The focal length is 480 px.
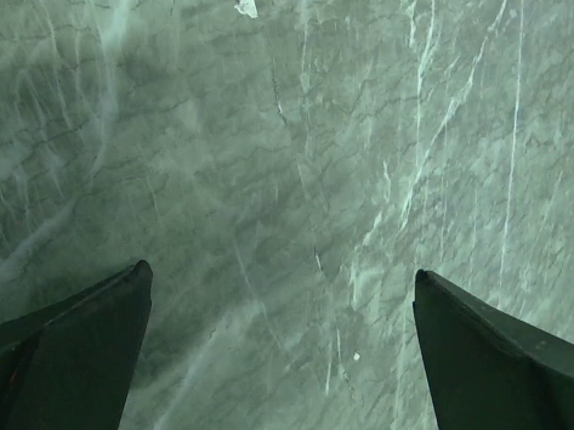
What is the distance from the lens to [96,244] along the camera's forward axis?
14.4 centimetres

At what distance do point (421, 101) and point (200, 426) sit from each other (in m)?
0.181

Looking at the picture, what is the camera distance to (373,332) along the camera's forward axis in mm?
230

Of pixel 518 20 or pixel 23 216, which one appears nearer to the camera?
pixel 23 216

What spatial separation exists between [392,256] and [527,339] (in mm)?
148

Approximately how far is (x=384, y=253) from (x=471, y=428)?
0.449 ft

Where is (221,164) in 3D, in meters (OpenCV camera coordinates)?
(-0.023, -0.018, 0.169)

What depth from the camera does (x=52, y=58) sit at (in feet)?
0.436

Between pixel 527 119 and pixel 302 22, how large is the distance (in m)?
0.203

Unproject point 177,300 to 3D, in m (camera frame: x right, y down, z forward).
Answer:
(-0.037, 0.029, 0.163)

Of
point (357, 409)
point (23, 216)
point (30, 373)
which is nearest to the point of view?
point (30, 373)

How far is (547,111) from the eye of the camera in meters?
0.335

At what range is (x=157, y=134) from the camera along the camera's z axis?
6.04 inches

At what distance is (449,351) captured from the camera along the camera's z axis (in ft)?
0.363

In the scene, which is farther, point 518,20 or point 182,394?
point 518,20

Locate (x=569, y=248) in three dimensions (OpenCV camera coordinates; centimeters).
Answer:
(23.3, 2.8, 38.3)

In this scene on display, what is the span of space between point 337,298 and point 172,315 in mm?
80

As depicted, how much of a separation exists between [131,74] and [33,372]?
0.094m

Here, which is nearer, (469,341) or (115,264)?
(469,341)

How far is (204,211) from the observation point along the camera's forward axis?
0.167m

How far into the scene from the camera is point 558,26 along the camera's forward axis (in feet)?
1.099

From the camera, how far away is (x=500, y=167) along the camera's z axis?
0.974ft

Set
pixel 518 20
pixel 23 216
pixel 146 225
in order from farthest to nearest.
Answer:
pixel 518 20, pixel 146 225, pixel 23 216
